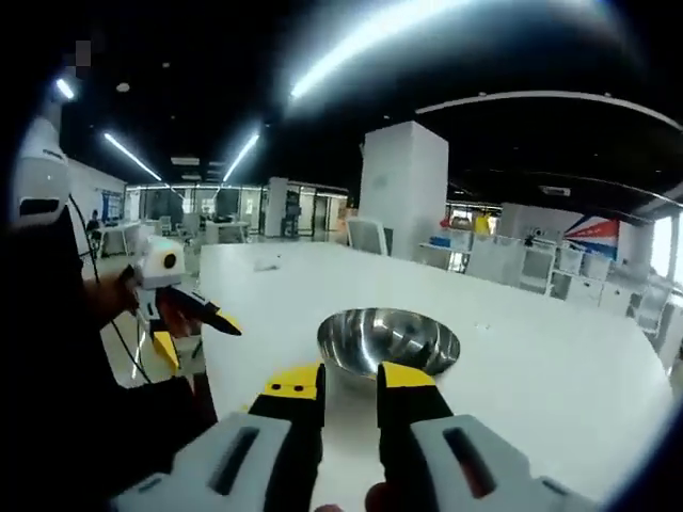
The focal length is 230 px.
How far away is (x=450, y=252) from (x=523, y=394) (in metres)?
2.603

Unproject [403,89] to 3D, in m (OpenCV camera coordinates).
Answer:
(0.674, -2.195, 2.280)

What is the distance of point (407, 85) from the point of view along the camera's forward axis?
7.227 ft

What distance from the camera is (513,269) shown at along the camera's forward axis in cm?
136.2

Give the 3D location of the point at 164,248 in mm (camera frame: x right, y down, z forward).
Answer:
(-247, -12, 221)

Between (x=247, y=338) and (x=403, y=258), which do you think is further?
(x=403, y=258)

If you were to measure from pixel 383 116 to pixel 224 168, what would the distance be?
16.701 ft

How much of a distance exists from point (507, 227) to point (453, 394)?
26.884 ft

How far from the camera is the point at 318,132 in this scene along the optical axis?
387.0 cm

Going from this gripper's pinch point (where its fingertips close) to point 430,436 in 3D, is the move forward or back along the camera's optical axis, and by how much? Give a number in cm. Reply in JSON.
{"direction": "back", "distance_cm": 8.0}

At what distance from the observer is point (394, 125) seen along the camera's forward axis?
3.122 meters

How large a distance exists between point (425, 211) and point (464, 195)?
13.380 ft

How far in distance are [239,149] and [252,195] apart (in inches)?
79.24

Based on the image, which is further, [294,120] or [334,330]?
[294,120]

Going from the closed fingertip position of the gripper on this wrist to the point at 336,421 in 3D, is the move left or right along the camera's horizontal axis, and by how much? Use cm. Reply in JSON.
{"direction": "left", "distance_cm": 3.0}

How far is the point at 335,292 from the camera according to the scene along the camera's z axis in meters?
0.719

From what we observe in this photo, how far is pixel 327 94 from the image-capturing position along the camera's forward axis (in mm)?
2552

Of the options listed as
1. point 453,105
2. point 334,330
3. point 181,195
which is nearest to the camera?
point 334,330

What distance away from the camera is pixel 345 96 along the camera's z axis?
260.8 centimetres

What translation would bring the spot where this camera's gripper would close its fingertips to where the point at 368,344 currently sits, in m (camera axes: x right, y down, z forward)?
(0.015, 0.081, 0.208)

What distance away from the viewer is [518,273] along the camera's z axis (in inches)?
51.92

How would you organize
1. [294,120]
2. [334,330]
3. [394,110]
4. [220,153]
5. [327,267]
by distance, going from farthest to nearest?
[220,153], [294,120], [394,110], [327,267], [334,330]

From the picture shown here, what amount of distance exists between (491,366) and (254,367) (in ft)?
1.369

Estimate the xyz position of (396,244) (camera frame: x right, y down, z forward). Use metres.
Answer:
(0.640, -0.181, 3.213)

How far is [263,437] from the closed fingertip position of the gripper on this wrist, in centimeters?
9.3

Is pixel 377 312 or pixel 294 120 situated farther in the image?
pixel 294 120

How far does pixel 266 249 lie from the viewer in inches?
59.46
